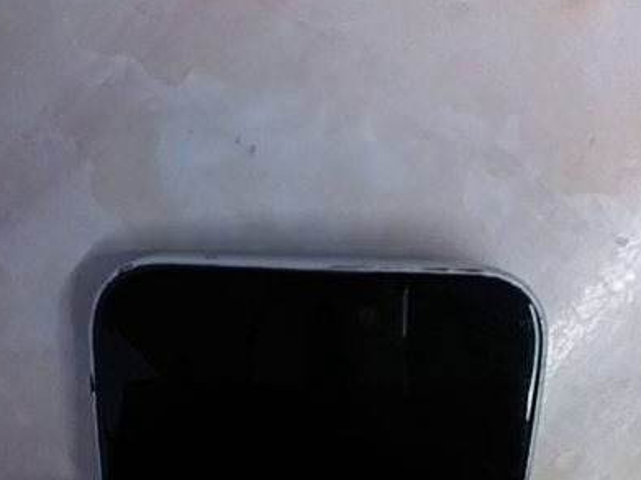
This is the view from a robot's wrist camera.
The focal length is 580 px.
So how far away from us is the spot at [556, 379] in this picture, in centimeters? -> 10.0
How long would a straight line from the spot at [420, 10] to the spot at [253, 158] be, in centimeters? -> 3.9
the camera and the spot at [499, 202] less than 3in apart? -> No.
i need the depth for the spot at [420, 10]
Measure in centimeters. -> 9.6
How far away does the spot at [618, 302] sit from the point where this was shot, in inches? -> 3.9
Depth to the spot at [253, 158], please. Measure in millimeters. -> 95
